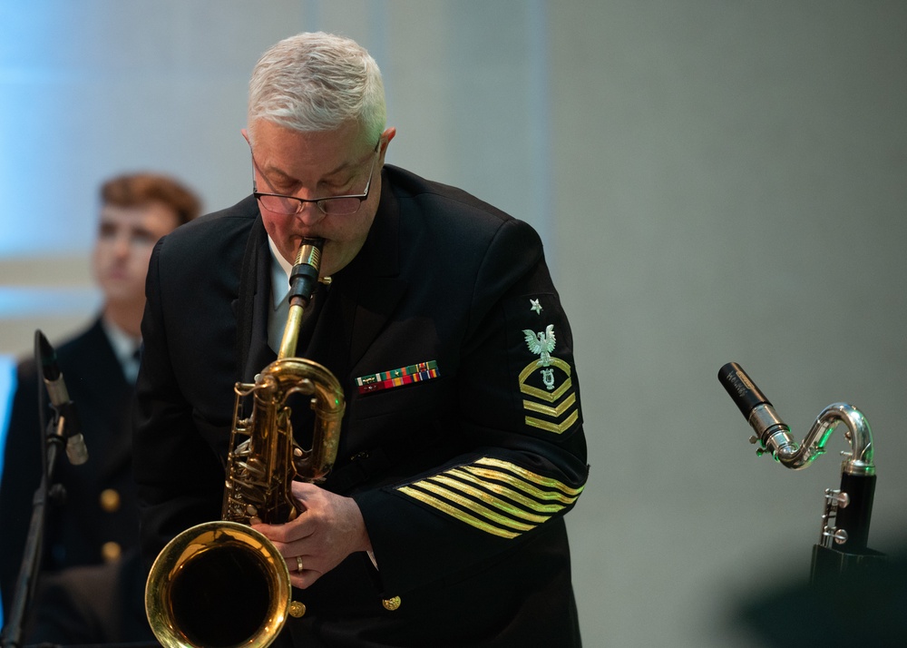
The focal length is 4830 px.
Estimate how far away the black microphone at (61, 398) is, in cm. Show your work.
Edges: (36, 331), (79, 465)
Real size across the line of sight ≈ 18.2 cm
Apparent size = √((79 − 36)² + (465 − 331)²) = 141 px
Depth = focal length × real size / apparent size = 4830 × 18.2 / 141 = 623.4 cm
